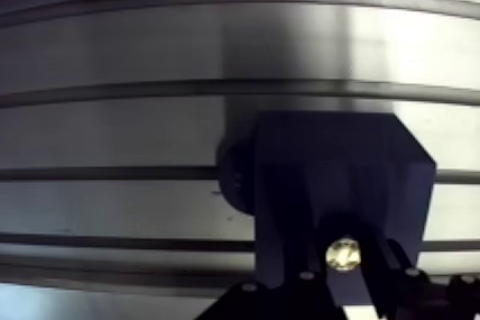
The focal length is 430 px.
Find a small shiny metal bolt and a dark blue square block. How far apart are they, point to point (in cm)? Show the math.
Small shiny metal bolt: pixel (341, 254), depth ≈ 17.5 cm
Dark blue square block: pixel (330, 156), depth ≈ 17.1 cm
Offset across the image ≈ 4.0 cm
Depth offset = 17.5 - 17.1 = 0.4 cm
Straight-line distance = √(offset across the image² + depth offset²) = √(4.0² + 0.4²) = 4.0 cm
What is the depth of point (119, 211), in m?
0.258
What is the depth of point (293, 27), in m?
0.205
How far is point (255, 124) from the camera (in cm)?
22.9
